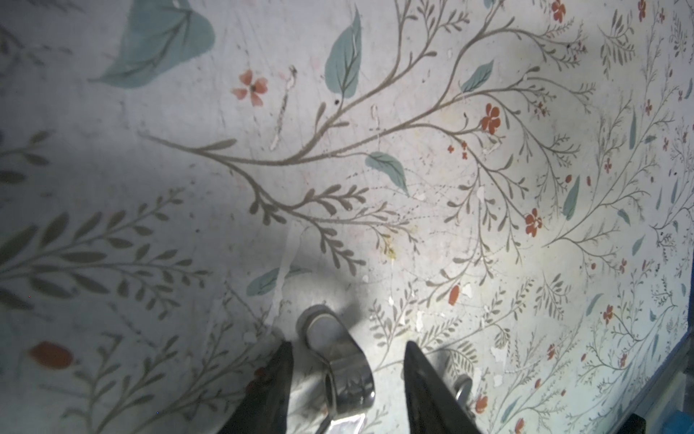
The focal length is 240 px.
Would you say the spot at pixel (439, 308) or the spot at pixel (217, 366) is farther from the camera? spot at pixel (439, 308)
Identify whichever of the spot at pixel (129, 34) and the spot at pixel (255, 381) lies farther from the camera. spot at pixel (255, 381)
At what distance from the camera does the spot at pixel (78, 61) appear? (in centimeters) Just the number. 6.5
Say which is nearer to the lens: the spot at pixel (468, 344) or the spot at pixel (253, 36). spot at pixel (253, 36)
